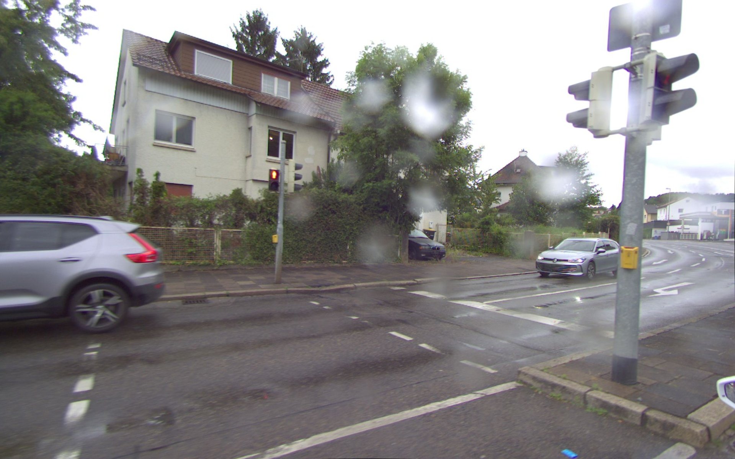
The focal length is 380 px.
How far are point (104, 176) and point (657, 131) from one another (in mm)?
12680

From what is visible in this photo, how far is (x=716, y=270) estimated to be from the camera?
15.8m

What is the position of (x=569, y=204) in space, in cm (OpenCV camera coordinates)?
(1707, -229, 3234)

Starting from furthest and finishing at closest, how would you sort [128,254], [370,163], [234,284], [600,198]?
1. [600,198]
2. [370,163]
3. [234,284]
4. [128,254]

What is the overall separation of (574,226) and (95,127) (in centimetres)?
3065

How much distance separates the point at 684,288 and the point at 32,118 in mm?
18420

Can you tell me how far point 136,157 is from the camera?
599 inches

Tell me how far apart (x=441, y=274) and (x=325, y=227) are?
14.4 ft

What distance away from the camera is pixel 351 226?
551 inches

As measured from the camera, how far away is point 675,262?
19.6m

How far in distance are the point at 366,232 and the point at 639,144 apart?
37.0 ft

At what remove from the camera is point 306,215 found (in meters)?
13.1

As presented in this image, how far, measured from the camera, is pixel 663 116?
10.8 ft

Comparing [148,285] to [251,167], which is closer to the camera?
[148,285]

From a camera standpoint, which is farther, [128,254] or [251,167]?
[251,167]

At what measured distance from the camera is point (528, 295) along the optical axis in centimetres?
902

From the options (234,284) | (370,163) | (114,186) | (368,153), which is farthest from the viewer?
(114,186)

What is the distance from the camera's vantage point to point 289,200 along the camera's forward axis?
503 inches

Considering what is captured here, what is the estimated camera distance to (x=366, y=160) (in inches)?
650

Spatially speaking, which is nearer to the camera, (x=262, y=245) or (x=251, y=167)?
(x=262, y=245)

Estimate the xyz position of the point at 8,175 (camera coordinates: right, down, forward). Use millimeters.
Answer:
(-9248, -1390, 9649)

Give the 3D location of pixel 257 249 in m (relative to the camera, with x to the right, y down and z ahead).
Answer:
(-3.70, 0.53, 12.32)

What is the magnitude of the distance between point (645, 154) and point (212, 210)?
11348 millimetres
